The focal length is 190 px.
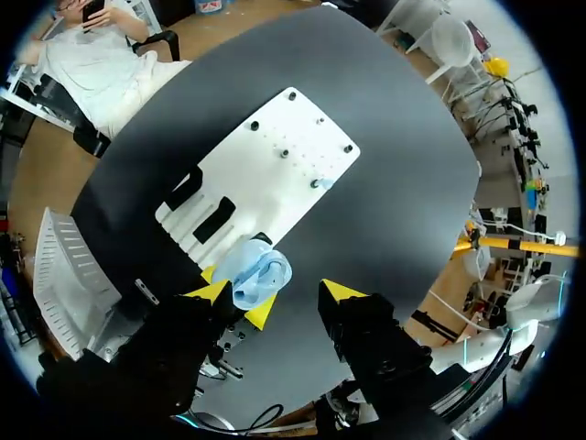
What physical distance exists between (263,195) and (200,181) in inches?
3.42

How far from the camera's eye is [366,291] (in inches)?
11.39

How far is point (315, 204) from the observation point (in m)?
0.278

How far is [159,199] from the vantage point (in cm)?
25.2

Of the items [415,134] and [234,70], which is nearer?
[234,70]

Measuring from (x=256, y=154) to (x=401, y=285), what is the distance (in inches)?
13.52

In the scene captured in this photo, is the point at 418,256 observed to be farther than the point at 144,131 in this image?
Yes

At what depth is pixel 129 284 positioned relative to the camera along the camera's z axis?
0.243 m

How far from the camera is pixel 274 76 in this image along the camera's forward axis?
0.899 feet

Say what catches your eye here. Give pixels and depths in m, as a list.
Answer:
- board (266, 170): 0.265 m
- case (256, 273): 0.125 m

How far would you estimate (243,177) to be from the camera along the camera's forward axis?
26.1 centimetres

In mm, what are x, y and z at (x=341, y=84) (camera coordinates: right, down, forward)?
(109, -239, 290)

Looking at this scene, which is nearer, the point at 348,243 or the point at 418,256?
the point at 348,243

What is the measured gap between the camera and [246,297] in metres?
0.127

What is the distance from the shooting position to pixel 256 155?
0.865 feet

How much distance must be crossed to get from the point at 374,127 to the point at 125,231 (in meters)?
0.466

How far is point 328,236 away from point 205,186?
19.1 centimetres

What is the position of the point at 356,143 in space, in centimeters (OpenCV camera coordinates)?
(12.2, -11.7, 28.9)
